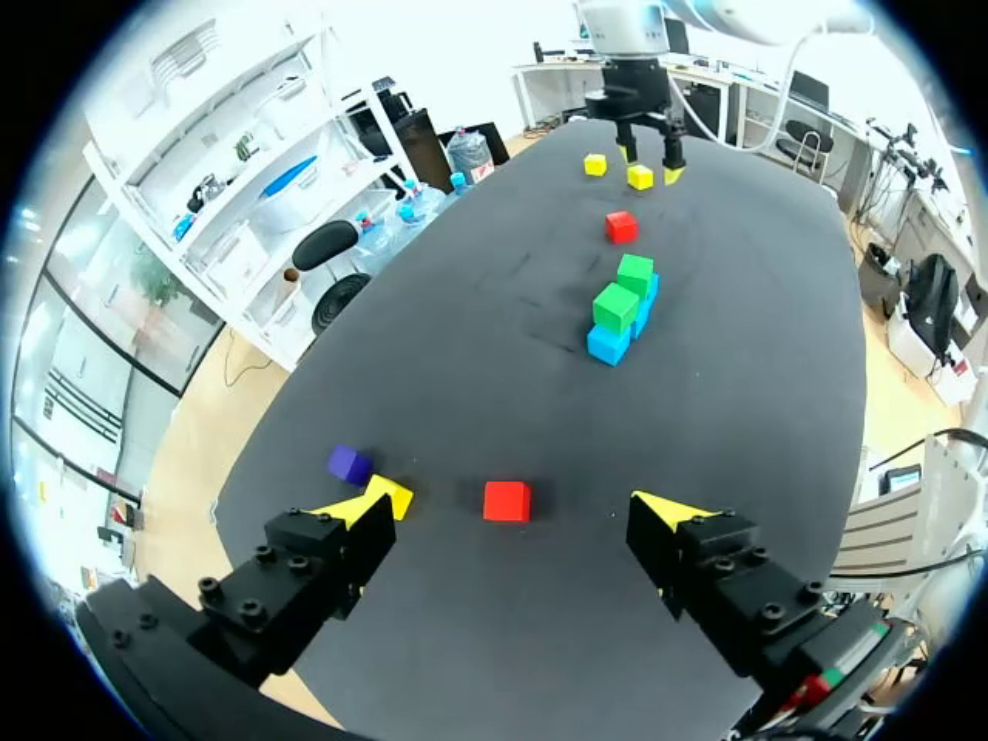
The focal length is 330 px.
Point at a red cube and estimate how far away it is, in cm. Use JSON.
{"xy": [505, 497], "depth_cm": 23.2}
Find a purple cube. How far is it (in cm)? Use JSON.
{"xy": [348, 463], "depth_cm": 27.8}
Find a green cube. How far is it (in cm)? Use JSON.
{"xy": [615, 304], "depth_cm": 25.8}
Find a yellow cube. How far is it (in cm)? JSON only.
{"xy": [595, 162], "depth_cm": 45.0}
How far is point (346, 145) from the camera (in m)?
1.367
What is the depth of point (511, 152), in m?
2.221
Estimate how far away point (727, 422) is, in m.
0.242
